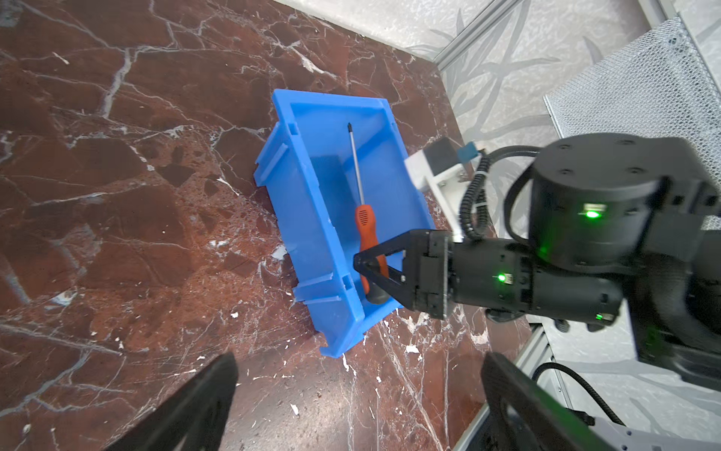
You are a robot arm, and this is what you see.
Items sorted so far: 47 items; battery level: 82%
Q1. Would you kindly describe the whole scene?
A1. A blue open container sits on a reddish-brown surface with pale, marble-like veins. A black robot arm with green lights reaches in from the right, with its gripper at an orange-handled screwdriver in the container. Behind the arm there is a pale patterned surface and a white mesh panel.

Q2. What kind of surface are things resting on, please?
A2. A reddish-brown, marble-patterned surface

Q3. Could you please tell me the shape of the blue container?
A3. Rectangular, with an open top

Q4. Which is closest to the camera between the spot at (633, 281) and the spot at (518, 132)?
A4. the spot at (633, 281)

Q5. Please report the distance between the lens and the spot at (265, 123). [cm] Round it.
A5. approx. 34 centimetres

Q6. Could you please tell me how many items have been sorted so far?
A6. So far, 47 items have been sorted.

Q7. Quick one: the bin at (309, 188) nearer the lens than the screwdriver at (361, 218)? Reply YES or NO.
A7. YES

